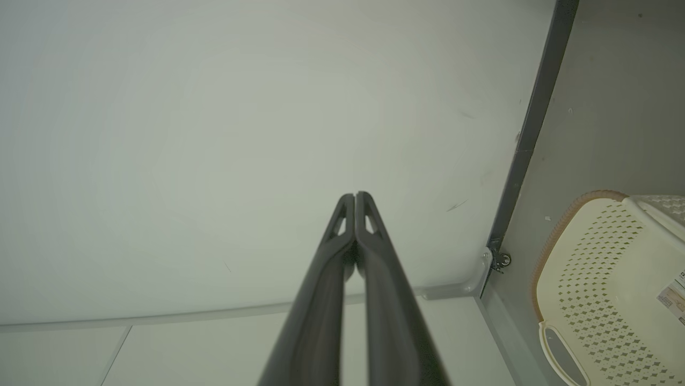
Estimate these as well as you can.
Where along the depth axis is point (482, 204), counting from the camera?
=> 70.4 cm
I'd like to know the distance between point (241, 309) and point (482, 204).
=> 80.1 cm
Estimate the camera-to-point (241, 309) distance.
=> 86.8 cm
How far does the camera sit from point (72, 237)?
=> 65.5 cm
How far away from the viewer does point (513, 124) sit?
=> 57.7 cm
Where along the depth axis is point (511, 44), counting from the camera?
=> 48.0 cm
